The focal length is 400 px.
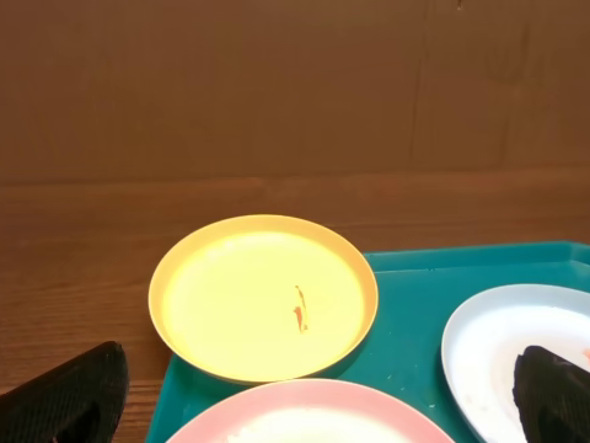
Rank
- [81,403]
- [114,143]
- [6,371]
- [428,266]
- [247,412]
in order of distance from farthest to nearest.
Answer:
1. [114,143]
2. [428,266]
3. [6,371]
4. [247,412]
5. [81,403]

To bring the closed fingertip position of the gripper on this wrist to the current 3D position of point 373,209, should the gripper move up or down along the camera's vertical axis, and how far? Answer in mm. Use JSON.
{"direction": "up", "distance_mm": 49}

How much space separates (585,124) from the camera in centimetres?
57.8

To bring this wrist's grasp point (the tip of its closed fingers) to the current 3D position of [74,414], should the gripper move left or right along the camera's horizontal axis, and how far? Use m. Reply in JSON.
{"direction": "left", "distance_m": 0.048}

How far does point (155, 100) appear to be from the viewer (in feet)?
1.864

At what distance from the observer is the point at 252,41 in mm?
530

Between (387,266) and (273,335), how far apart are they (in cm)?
13.8

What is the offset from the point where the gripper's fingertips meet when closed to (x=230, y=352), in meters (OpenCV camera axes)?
(-0.054, 0.064, 0.208)

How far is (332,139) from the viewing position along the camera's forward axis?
59.3 cm

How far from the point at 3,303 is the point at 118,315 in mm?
118

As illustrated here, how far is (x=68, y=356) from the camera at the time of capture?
0.325 metres

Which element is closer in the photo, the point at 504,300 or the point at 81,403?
the point at 81,403

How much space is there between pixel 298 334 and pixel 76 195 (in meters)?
0.439

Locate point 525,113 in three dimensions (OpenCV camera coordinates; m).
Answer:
(0.345, -0.161, 0.571)

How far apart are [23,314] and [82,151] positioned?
30.5cm

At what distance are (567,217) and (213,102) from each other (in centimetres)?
48.5

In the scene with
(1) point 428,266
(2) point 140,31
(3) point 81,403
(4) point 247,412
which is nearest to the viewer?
(3) point 81,403

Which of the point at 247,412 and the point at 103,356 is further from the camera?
the point at 247,412

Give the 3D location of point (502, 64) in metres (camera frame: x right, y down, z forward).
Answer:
(0.291, -0.220, 0.539)

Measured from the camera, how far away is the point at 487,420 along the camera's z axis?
0.243 metres

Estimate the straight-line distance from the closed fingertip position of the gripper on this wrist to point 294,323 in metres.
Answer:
0.238

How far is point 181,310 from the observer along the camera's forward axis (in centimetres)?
34.2

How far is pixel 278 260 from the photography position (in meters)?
0.392

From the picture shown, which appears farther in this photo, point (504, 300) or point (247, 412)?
point (504, 300)

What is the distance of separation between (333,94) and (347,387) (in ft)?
1.376

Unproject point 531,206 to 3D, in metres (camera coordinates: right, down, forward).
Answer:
(0.303, -0.020, 0.489)

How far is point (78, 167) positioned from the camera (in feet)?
2.029
